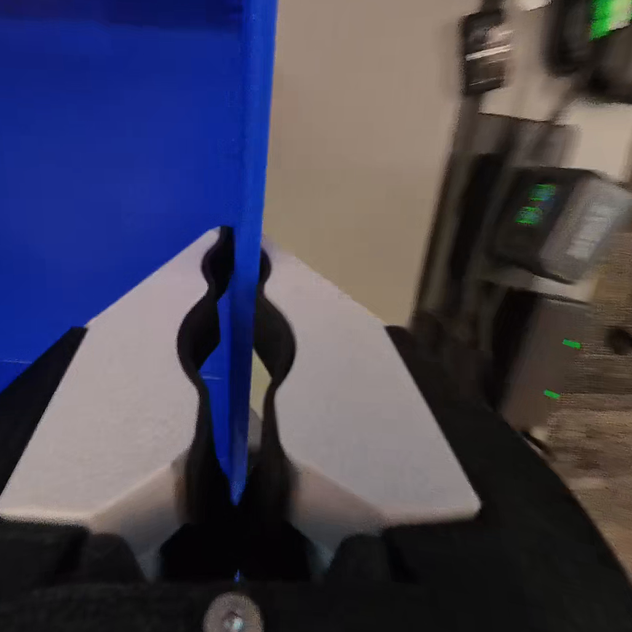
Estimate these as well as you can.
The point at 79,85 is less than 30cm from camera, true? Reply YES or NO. YES.
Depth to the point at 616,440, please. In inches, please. The depth is 64.0in.
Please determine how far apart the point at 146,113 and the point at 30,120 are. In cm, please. About 4.6cm apart.
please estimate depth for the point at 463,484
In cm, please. It's 7.3cm away.
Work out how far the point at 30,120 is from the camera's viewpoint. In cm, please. 17.0cm, roughly.
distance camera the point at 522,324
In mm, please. Looks like 475mm.
